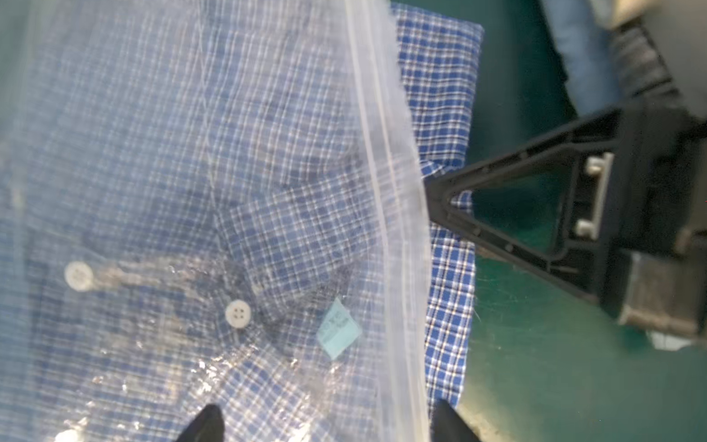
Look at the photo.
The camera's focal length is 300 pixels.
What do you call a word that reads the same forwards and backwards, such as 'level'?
It is called a palindrome.
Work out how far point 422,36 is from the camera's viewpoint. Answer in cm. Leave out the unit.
17.5
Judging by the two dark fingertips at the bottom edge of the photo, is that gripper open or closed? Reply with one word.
Open
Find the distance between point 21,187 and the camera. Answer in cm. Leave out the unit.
14.1
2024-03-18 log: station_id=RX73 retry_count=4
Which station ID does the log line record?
The station ID is RX73.
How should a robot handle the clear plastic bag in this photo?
Pinch it gently by its edge and move it slowly so the thin plastic doesn't tear.
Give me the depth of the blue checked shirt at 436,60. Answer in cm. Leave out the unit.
17.4
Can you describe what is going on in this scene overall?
A blue and white checked shirt lies on a green surface, mostly covered by a clear plastic bag. Two dark fingertips show at the bottom edge, and a black triangular mechanical finger reaches in from the right. Some blurry blue and grey items sit in the top right corner.
